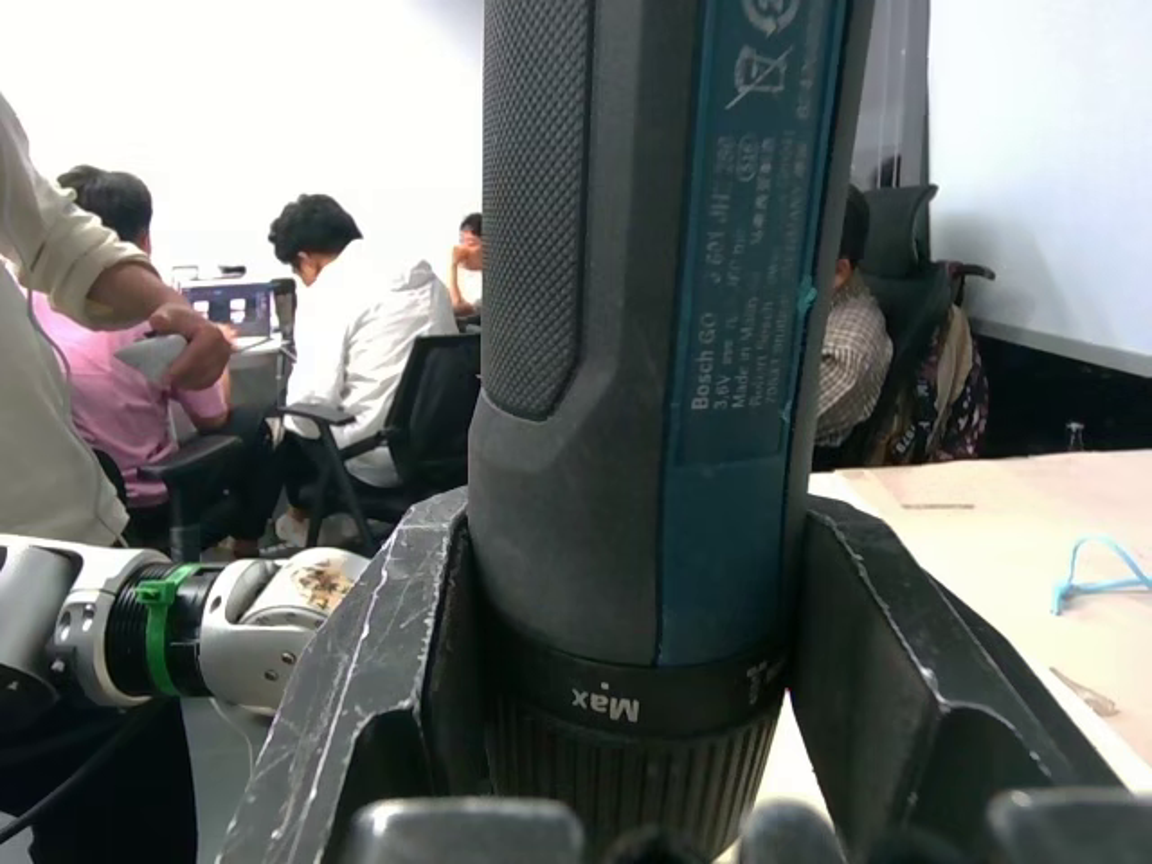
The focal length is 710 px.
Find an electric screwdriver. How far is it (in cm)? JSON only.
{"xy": [670, 139], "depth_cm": 5.7}
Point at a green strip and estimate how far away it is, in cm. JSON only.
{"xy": [157, 593], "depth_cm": 27.2}
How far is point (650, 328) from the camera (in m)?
0.061
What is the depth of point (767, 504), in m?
0.069
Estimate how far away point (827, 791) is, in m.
0.075
